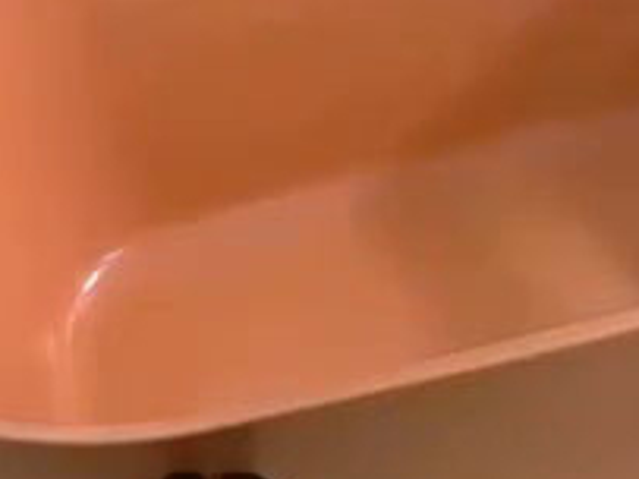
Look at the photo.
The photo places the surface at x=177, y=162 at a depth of 0.296 metres.
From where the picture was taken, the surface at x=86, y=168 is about 0.285 metres away.
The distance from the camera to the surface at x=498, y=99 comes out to 0.317 metres.
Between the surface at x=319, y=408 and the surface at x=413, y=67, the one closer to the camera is the surface at x=319, y=408.
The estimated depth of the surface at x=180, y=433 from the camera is 0.106 metres.
